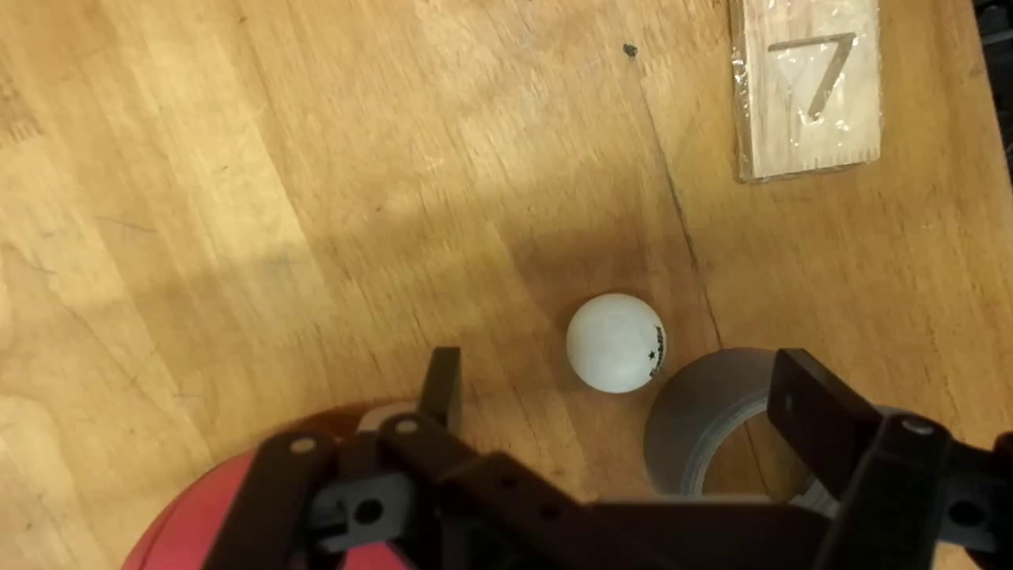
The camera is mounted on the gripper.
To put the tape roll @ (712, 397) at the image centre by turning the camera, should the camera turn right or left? right
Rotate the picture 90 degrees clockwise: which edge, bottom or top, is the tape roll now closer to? bottom
